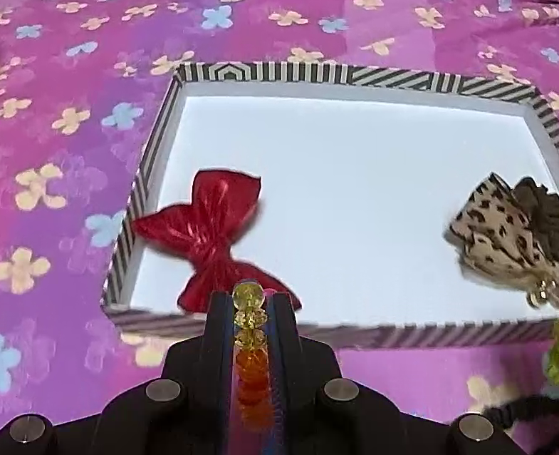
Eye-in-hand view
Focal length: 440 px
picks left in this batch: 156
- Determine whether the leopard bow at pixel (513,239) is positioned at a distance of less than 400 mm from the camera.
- yep
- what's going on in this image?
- A black gripper holds a string of yellow and orange beads by a shallow box with a shiny red bow and a leopard-print hair accessory in it, all on a flowery pink and purple cloth.
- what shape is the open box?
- It's a shallow rectangle.
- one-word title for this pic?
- Accessories
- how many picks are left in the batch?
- 156 picks
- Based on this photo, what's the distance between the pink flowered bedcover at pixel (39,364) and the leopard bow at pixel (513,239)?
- 303 mm
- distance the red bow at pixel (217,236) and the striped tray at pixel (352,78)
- 187 mm
